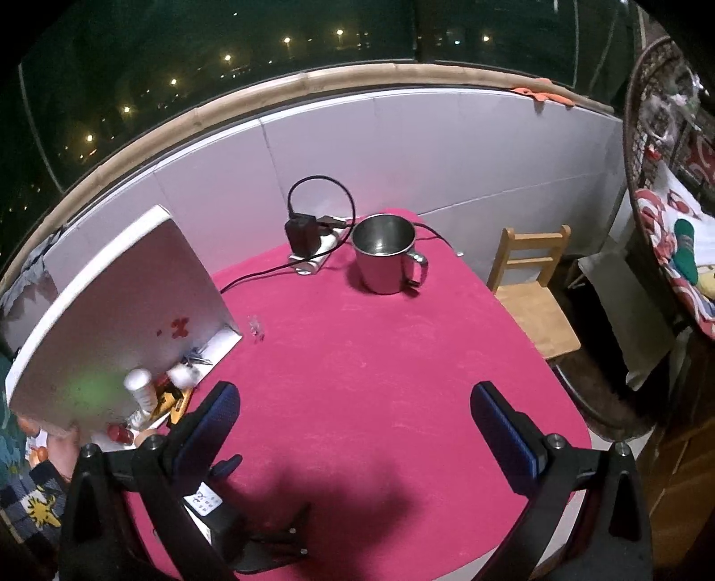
Depth of pixel (284, 457) from the viewer (centimeters)?
=> 30.0
What's the depth to pixel (263, 177) (centimeters)?
=> 42.0
Depth to pixel (428, 273), please. Give it in centimeters.
=> 43.0
10 cm: is pixel (287, 494) farther than that from the camera? (Y/N)
=> Y
How far would I have to move to get from pixel (287, 494) to pixel (284, 457) in a straight line (centimeters)?
=> 5.0
What's the distance to pixel (194, 126) from the camera position (centimeters)?
=> 33.1
